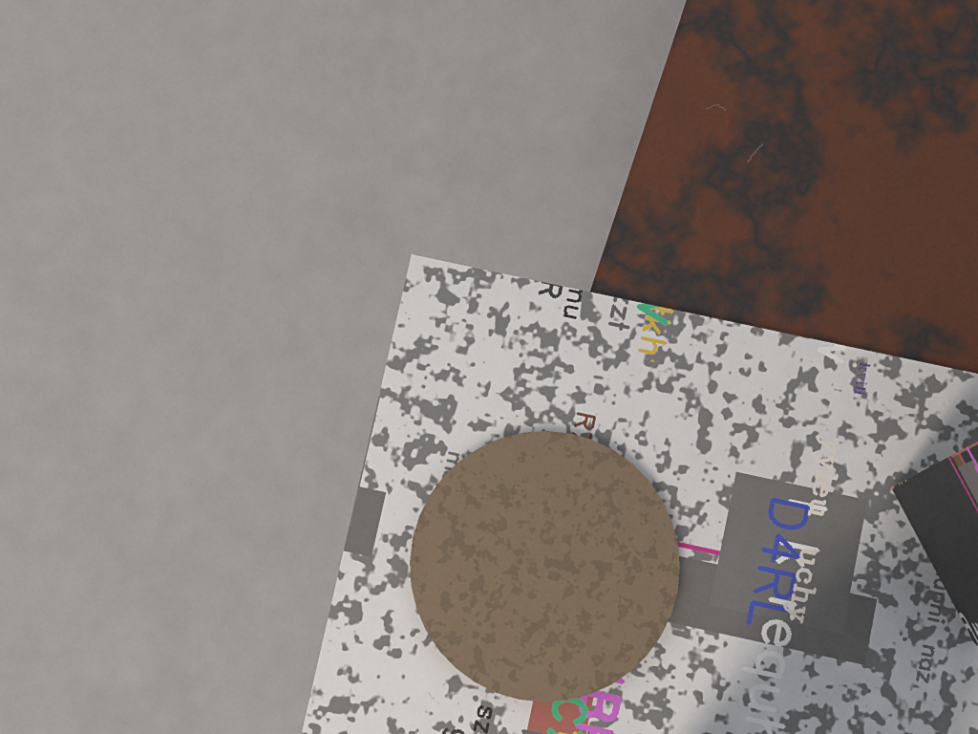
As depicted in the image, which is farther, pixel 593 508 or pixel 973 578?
pixel 593 508

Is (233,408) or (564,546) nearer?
(564,546)

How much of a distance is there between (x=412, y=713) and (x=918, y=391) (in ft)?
0.644

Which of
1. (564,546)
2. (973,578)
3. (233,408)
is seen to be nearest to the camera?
(973,578)

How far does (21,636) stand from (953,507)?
889mm

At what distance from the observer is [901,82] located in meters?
0.673

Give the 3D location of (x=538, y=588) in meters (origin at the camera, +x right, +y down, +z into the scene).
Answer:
(0.016, 0.071, 0.642)

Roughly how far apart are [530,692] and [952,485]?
153 mm

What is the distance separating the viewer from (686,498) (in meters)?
0.650

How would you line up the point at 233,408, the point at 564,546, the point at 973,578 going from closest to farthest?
the point at 973,578
the point at 564,546
the point at 233,408

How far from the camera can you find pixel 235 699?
1.327 metres

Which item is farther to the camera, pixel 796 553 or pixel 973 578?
pixel 796 553

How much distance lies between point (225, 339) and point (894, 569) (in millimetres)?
790

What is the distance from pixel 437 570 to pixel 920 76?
0.764 feet

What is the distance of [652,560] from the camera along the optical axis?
643 millimetres

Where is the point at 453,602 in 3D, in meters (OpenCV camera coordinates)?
(-0.012, 0.076, 0.642)

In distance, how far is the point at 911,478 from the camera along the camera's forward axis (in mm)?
615

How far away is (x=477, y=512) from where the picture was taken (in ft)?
2.119

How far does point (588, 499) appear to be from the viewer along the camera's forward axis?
646mm

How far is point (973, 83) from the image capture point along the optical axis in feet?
2.207

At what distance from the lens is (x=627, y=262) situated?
665 mm

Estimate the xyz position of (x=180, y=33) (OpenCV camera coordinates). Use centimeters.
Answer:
(-21.7, -23.5, 140.1)

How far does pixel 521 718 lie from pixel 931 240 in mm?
209
